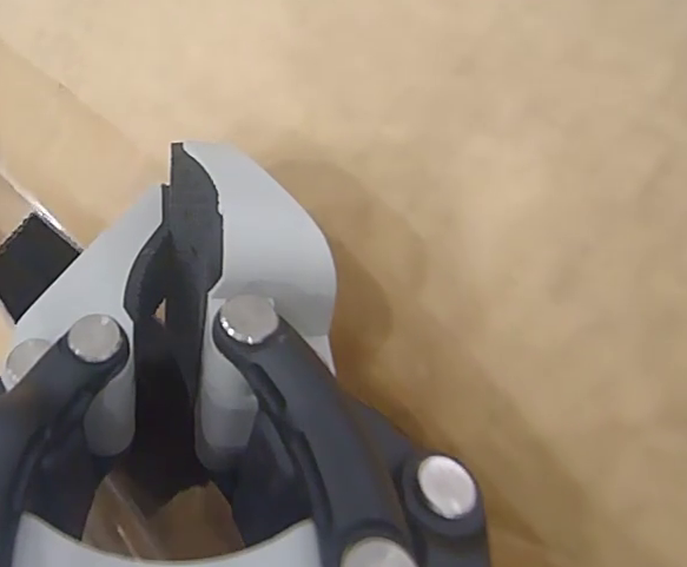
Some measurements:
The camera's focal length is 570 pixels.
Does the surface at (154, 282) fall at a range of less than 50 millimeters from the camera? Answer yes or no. no
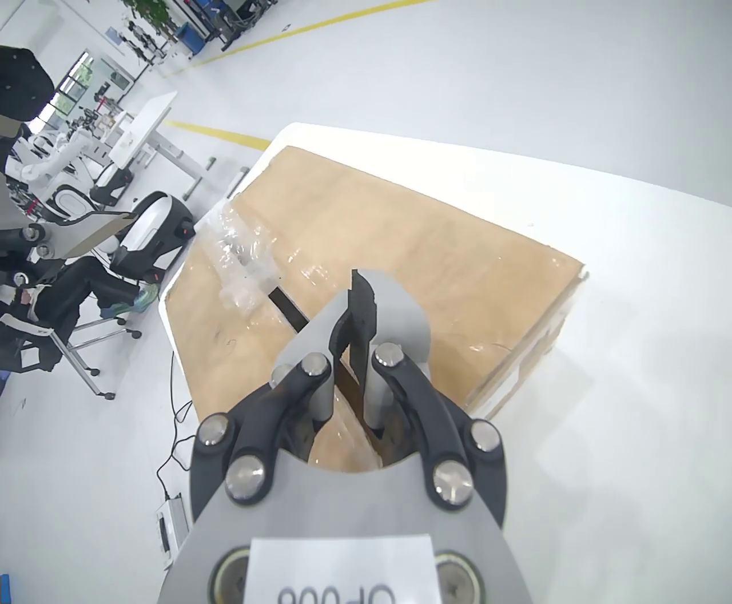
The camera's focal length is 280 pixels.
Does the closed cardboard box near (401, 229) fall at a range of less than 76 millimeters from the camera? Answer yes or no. no
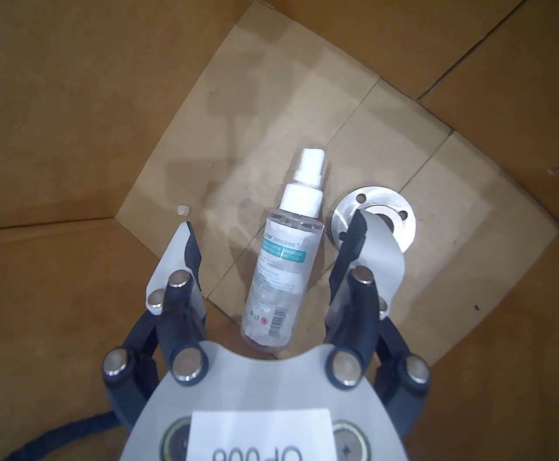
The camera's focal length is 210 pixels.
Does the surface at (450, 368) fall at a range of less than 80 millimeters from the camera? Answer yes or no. no
